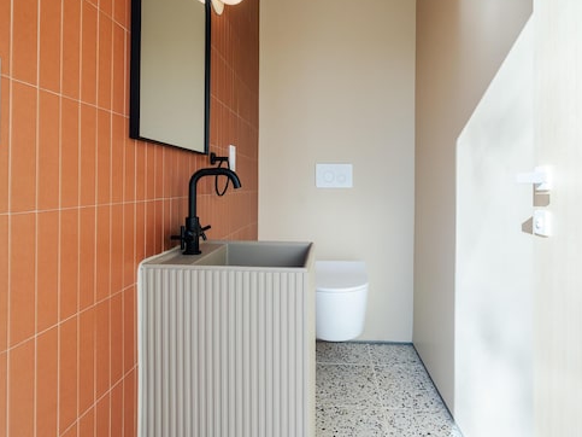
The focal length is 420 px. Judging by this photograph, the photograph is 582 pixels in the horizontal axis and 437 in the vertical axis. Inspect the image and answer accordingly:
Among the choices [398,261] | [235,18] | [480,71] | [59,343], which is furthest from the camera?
[398,261]

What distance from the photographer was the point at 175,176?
1306mm

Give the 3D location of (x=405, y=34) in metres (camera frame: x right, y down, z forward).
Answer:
(0.74, -1.18, 2.67)

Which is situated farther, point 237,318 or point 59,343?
point 237,318

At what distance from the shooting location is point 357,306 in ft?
6.89

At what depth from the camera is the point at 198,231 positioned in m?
1.26

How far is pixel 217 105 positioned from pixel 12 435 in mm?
1369

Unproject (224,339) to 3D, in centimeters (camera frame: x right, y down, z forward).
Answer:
(-16, 30, 105)

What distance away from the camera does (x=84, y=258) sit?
85 centimetres

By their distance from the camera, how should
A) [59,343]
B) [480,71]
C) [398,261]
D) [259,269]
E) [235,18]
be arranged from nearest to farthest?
[59,343] → [259,269] → [480,71] → [235,18] → [398,261]

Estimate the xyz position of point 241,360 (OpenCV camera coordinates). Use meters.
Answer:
(-0.12, 0.35, 1.04)

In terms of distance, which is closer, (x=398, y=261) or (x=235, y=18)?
(x=235, y=18)

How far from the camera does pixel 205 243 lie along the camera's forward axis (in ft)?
4.74

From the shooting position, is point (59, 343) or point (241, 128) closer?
point (59, 343)

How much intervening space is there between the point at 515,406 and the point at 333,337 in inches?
38.7

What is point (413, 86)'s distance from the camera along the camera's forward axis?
2665 mm

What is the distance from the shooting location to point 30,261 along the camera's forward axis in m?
0.71

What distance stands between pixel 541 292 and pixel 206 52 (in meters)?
1.33

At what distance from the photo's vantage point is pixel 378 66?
2688 mm

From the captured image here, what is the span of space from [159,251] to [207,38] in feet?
2.71

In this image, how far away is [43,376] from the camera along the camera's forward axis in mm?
738

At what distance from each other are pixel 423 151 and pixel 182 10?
1.60m

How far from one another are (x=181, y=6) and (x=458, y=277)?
4.75 feet
